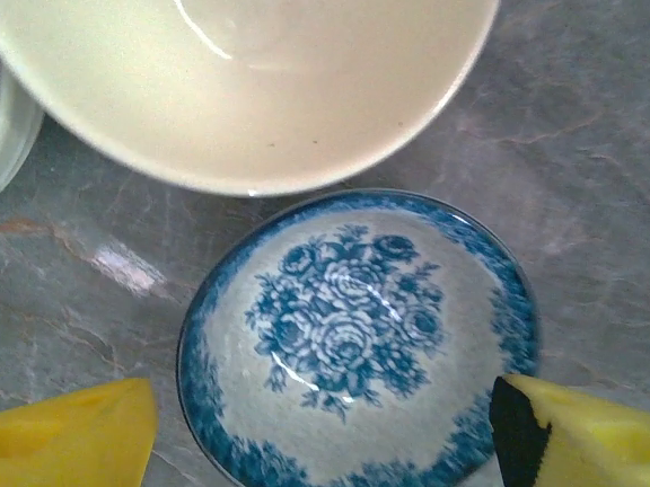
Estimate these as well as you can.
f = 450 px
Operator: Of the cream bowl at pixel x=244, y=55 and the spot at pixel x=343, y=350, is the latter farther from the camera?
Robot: Yes
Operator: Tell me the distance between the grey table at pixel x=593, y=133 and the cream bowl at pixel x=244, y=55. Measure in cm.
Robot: It's about 14.7 cm.
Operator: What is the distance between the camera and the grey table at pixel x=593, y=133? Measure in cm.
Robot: The camera is 18.8 cm from the grey table at pixel x=593, y=133.
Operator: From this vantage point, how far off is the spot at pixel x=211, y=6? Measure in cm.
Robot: It's about 14.2 cm away.
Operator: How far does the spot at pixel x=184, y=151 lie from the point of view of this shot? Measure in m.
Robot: Depth: 0.102 m.
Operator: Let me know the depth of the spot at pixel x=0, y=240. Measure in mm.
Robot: About 175 mm from the camera.
